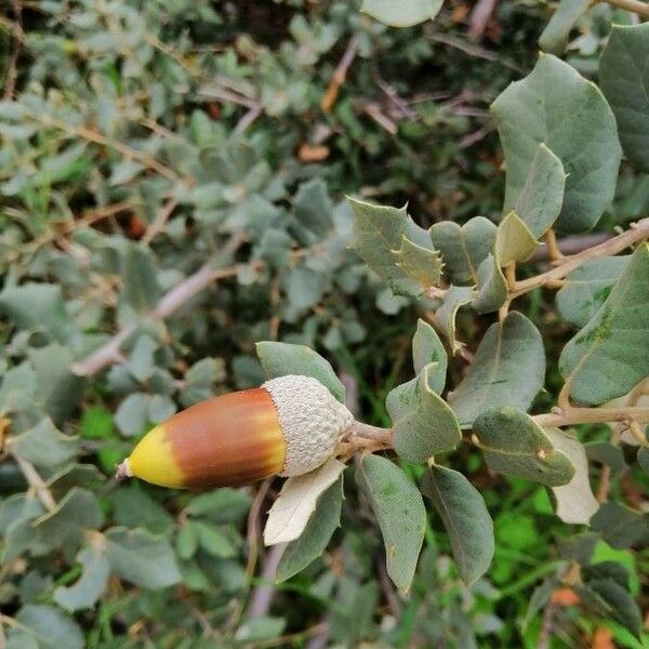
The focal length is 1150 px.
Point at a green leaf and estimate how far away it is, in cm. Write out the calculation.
Pixel: (565, 134)
Edge pixels: (532, 71), (595, 221)
Span in pixels = √((595 − 532)² + (221 − 71)²) = 163 px
Real span ≈ 2.8 cm
Depth = focal length × real span ÷ span in pixels = 1150 × 2.8 ÷ 163 = 19.8 cm
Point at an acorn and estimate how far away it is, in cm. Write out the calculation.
Pixel: (242, 436)
Edge pixels: (117, 471), (348, 412)
Span in pixels = √((348 − 117)² + (471 − 412)²) = 238 px
Real span ≈ 3.8 cm
Depth = focal length × real span ÷ span in pixels = 1150 × 3.8 ÷ 238 = 18.4 cm
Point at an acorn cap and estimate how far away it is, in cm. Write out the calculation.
Pixel: (307, 421)
Edge pixels: (297, 375), (316, 467)
Span in pixels = √((316 − 297)² + (467 − 375)²) = 94 px
Real span ≈ 1.5 cm
Depth = focal length × real span ÷ span in pixels = 1150 × 1.5 ÷ 94 = 18.4 cm
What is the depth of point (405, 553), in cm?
18.1
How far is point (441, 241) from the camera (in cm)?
21.3
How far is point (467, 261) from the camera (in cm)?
21.3
